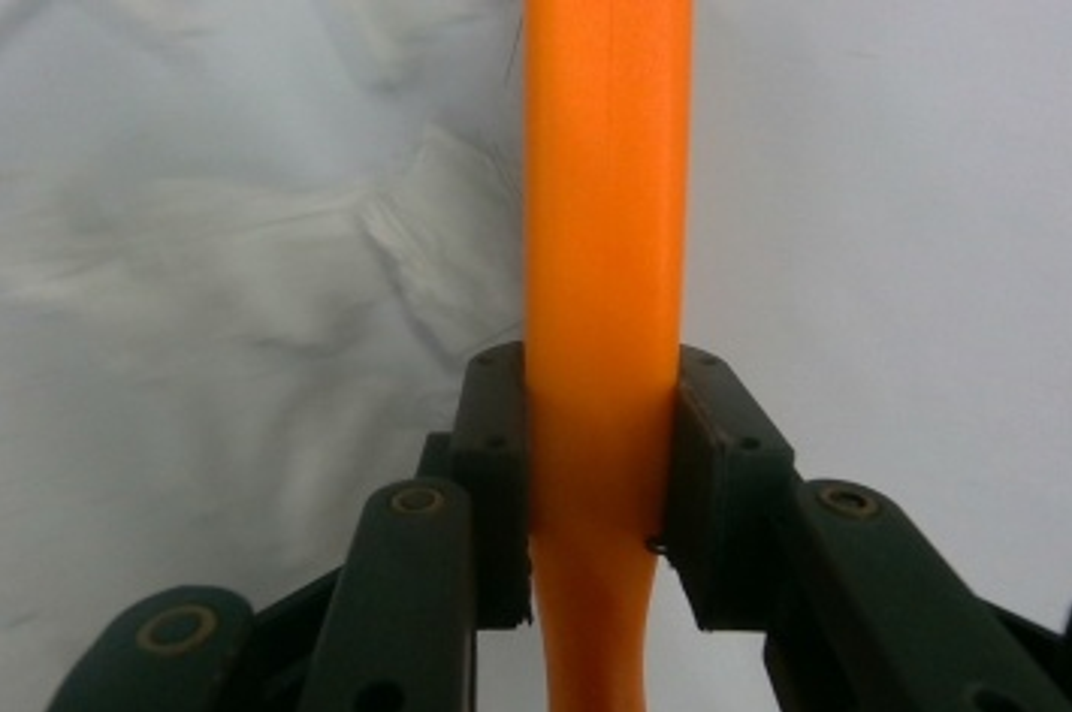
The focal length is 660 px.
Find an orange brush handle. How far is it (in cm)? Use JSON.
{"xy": [608, 46], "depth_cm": 8.0}
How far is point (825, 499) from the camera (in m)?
0.072
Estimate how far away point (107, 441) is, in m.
0.148
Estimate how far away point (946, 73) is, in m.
0.167
